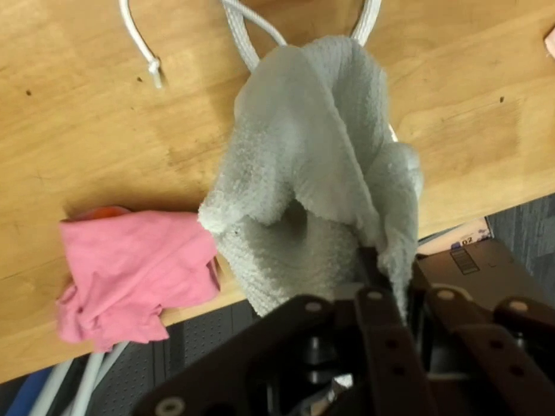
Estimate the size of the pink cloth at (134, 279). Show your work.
Physical size ≈ 14.4 cm
Opposite edges: (70, 283), (215, 276)
Size in pixels = √((215 − 70)² + (283 − 276)²) = 145 px
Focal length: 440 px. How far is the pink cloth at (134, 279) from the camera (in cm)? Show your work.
Depth = focal length × physical size / size in pixels = 440 × 14.4 / 145 = 43.7 cm
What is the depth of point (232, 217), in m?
0.181
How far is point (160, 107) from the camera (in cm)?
39.7
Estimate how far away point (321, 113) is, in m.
0.170
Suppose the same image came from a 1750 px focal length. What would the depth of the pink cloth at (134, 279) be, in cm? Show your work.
Depth = focal length × physical size / size in pixels = 1750 × 14.4 / 145 = 173.8 cm
